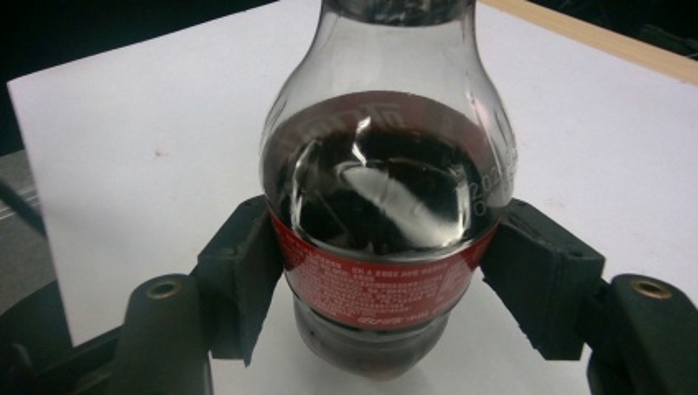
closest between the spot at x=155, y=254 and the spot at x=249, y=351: The spot at x=249, y=351.
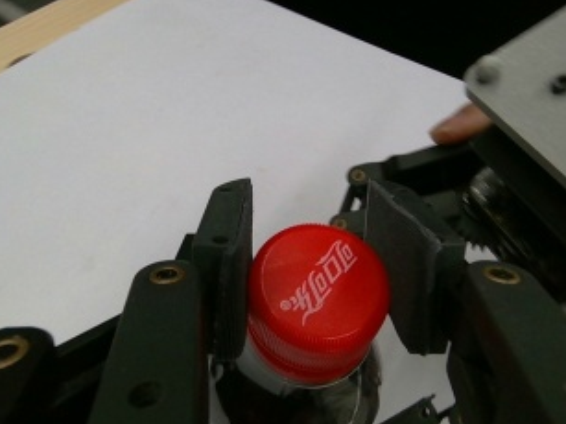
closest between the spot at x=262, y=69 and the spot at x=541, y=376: The spot at x=541, y=376.
